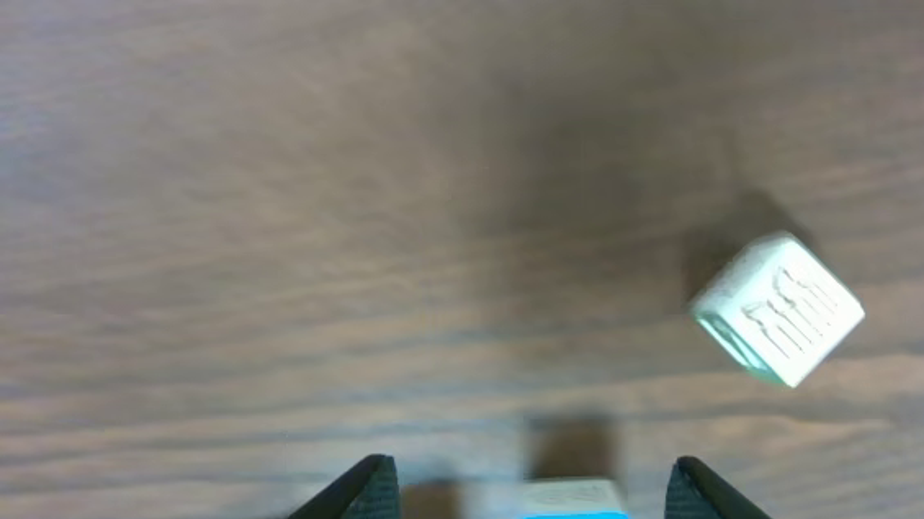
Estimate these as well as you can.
Q: how much to move the arm left or right and up or down so it lines up with the white soccer-ball block at pixel column 775, row 308
Measure in inches. Roughly is fine. Answer in a sentence.
A: Go 3 inches to the right and 0 inches up.
